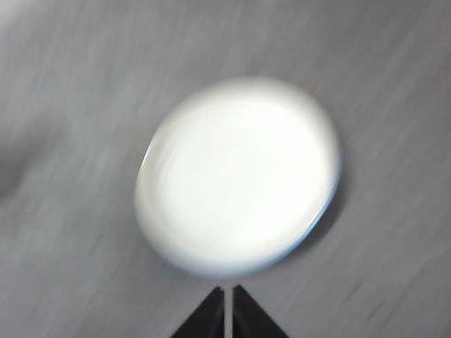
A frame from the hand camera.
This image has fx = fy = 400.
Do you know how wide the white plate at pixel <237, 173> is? 260 mm
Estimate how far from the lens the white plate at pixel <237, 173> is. 450 mm
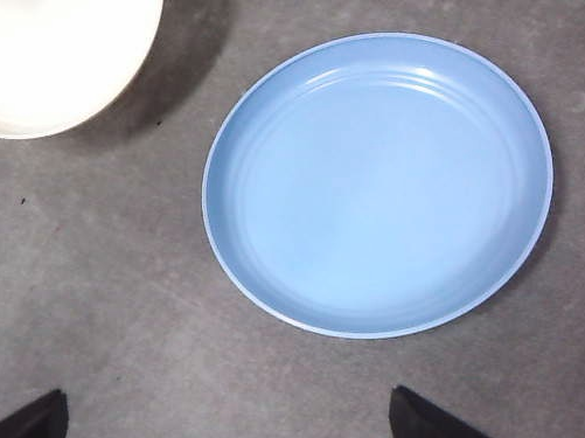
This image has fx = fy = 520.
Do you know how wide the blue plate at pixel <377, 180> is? 198 mm
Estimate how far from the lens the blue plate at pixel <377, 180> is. 331 mm
